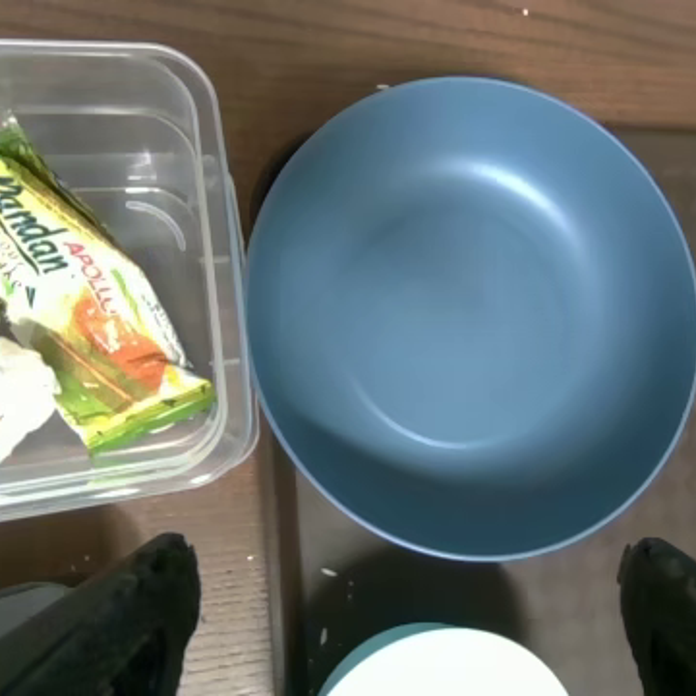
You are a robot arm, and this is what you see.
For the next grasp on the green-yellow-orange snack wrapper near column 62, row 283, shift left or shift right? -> Left.
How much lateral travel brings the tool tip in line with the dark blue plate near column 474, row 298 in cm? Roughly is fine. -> Right 3 cm.
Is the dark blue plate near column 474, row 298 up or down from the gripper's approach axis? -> Down.
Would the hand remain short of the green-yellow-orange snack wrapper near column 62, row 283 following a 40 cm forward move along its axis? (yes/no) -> No.
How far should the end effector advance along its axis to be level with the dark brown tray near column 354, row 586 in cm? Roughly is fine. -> 14 cm.
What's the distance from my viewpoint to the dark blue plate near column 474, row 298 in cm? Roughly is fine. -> 31 cm.
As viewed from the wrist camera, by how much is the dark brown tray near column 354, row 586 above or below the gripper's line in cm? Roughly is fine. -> Down 15 cm.
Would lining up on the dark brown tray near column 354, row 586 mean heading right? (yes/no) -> No.
